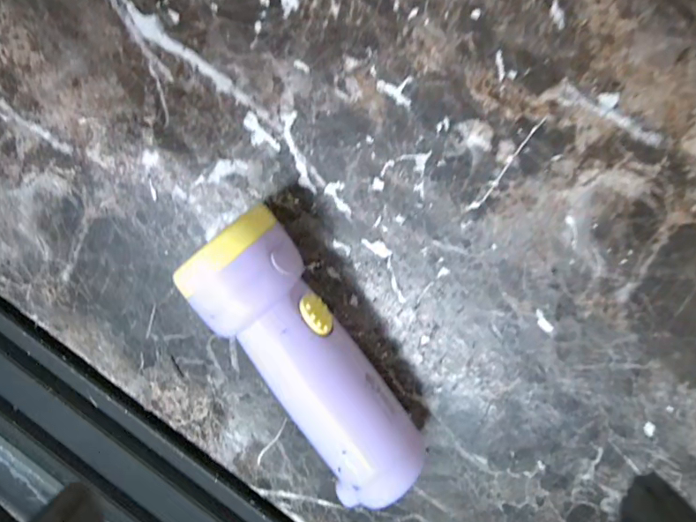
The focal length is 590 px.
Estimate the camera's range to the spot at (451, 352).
25.8 cm
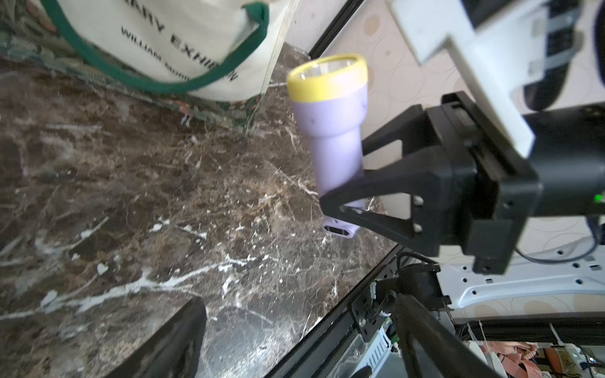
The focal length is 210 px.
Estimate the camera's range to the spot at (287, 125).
53.1 cm
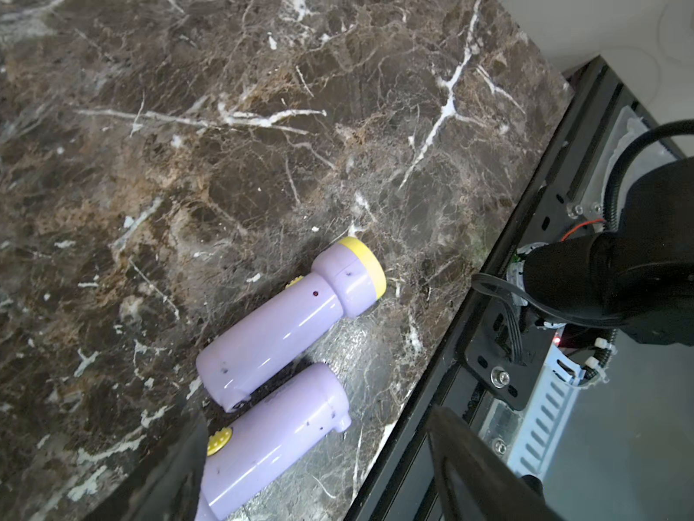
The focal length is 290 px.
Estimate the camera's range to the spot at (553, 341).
27.8 cm
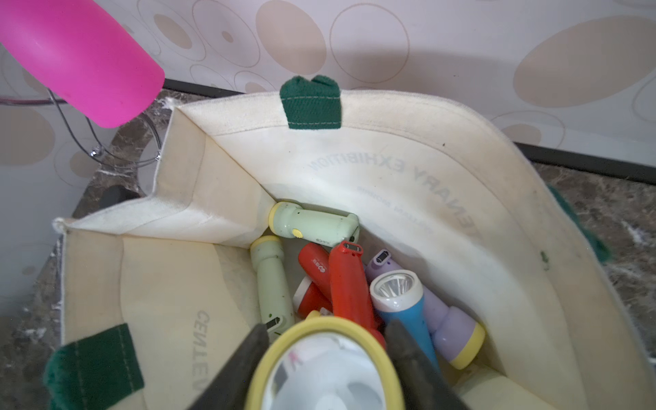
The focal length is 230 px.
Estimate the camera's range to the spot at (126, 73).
20.2 cm
